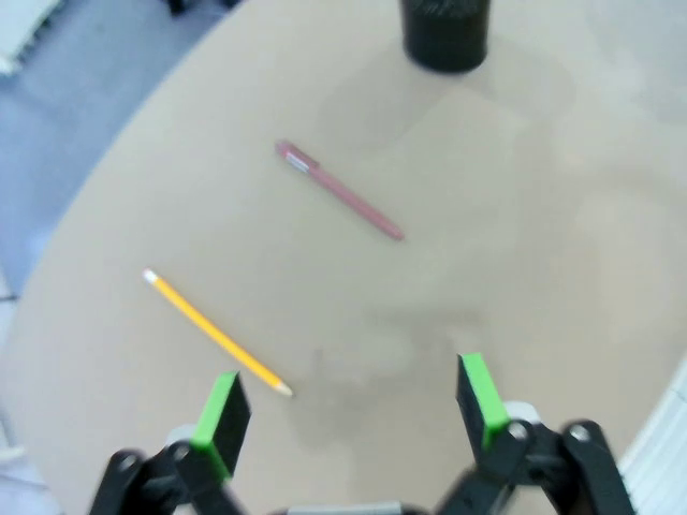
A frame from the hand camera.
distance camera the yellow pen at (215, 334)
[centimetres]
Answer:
31.3 cm
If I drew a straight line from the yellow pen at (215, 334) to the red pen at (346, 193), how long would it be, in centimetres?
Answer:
16.0 cm
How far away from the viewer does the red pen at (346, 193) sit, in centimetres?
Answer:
31.3 cm
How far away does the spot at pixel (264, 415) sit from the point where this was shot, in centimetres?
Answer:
29.7 cm
